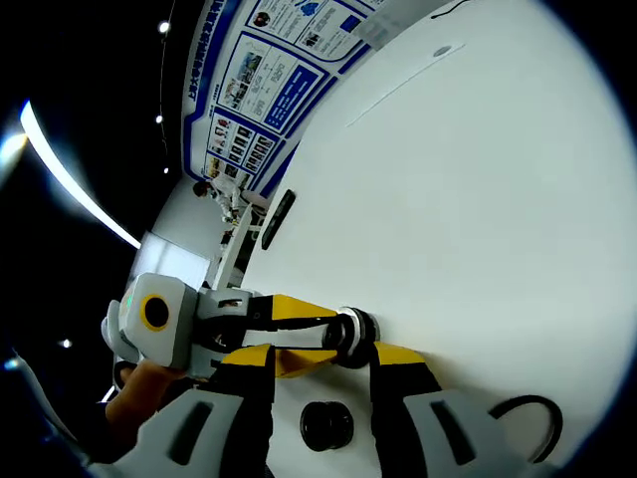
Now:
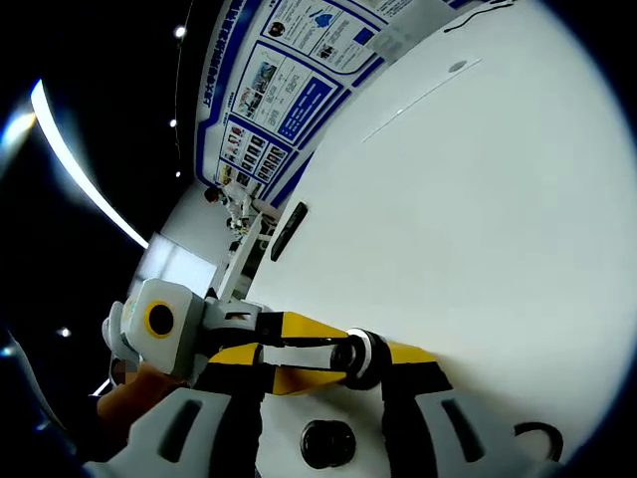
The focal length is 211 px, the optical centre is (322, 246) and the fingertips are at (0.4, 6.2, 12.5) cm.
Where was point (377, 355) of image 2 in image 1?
[366, 331]
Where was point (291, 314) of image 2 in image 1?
[280, 296]
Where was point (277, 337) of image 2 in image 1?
[268, 320]
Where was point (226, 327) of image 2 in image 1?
[219, 315]
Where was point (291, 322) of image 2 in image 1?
[280, 304]
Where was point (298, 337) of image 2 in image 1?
[288, 318]
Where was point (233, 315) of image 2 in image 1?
[225, 302]
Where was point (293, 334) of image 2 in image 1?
[283, 315]
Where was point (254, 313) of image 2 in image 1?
[245, 298]
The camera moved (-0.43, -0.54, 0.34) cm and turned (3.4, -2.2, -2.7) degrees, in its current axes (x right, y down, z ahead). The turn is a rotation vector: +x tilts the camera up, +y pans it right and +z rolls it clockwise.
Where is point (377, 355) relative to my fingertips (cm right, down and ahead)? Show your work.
Match in image 1: (366, 331)
Lens distortion: too large to triangulate
Depth by eye ≈ 11.5 cm
Right of the camera ≈ 3.4 cm
Down from the camera ≈ 6.7 cm
From the fingertips = (right, down, depth) - fingertips = (3.4, 6.7, 11.5) - (0.4, 6.2, 12.5) = (3.0, 0.5, -1.0) cm
Between the fingers? maybe
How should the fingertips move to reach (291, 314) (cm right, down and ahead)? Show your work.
Match in image 1: (280, 296)
Lens distortion: small
Without the rotation = (280, 296) rotated by (-3.4, 2.2, 2.7) degrees = (285, 307)
Shift in y = 307 - 314 = -7 px, too small to triangulate
Depth by eye ≈ 14.7 cm
Right of the camera ≈ -2.3 cm
Down from the camera ≈ 4.9 cm
From the fingertips = (right, down, depth) - fingertips = (-2.3, 4.9, 14.7) - (0.4, 6.2, 12.5) = (-2.7, -1.3, 2.2) cm
Between the fingers? no
